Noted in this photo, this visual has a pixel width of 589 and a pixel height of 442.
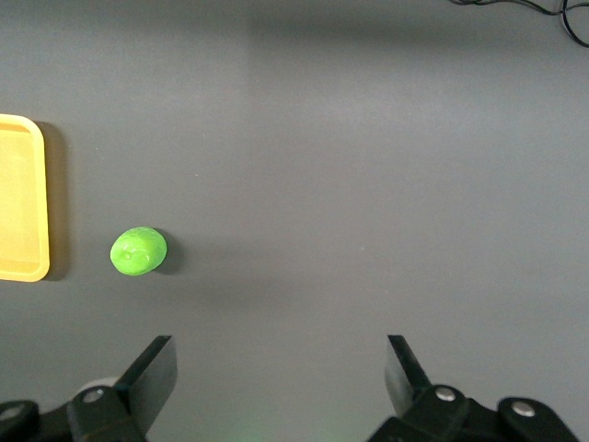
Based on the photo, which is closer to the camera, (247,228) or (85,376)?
(247,228)

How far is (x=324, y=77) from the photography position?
20.99 inches

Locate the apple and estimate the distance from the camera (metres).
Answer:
[138,250], 0.526 metres

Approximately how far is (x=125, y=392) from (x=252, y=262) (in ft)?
1.573

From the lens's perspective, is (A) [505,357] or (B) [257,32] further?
(A) [505,357]

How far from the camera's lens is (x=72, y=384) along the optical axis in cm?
64.9

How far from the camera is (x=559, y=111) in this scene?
535mm

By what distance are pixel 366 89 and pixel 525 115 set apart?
0.804 feet

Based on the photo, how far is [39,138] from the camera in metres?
0.534

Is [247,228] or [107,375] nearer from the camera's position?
[247,228]

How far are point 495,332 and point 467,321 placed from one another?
0.181 ft

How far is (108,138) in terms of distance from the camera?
1.832 ft

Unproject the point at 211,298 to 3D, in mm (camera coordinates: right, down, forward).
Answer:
(-146, 131, 608)

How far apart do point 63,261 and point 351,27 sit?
0.598 m

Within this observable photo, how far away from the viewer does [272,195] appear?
1.871ft

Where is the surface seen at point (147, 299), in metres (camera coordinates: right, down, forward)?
(-0.257, 0.133, 0.612)

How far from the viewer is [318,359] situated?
0.627 m

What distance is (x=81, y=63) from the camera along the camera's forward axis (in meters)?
0.537
